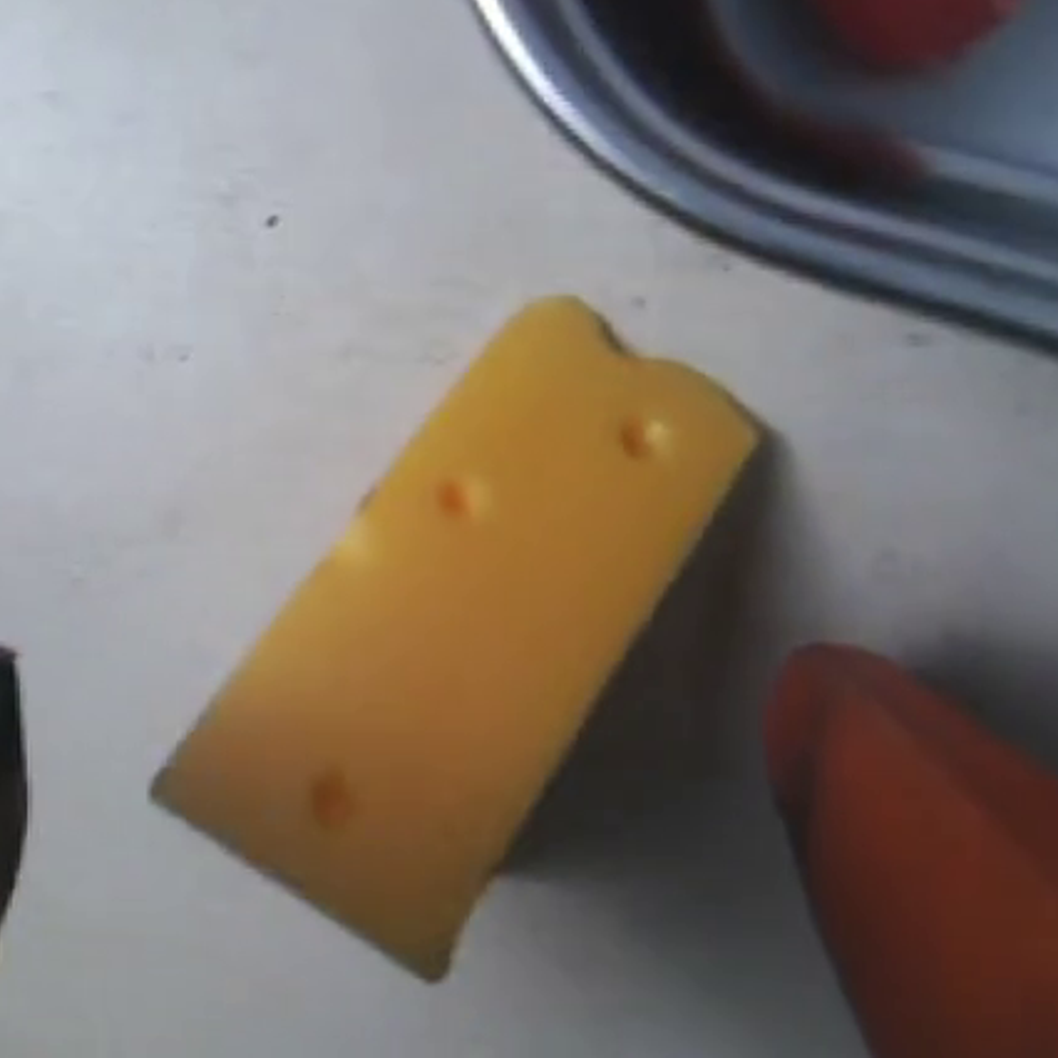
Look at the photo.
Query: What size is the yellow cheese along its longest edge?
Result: Roughly 2.7 inches.
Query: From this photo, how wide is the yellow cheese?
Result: I'd say 1.2 inches.
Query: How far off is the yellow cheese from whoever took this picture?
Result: About 4.7 inches from the camera.
